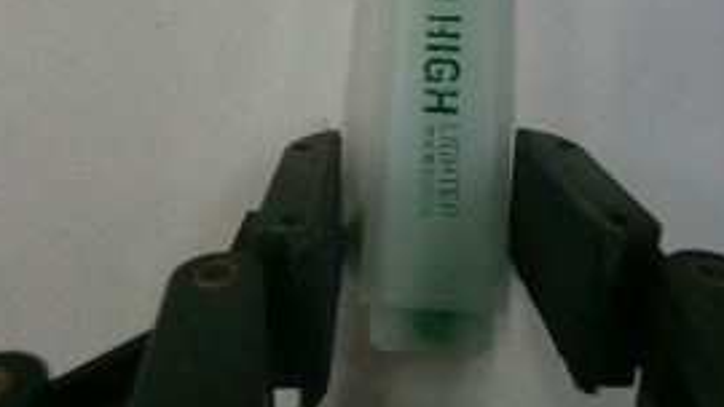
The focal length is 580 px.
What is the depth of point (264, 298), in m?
0.06
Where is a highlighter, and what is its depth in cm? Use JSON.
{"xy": [438, 188], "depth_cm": 10.0}
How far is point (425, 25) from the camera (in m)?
0.11
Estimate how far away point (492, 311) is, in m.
0.09
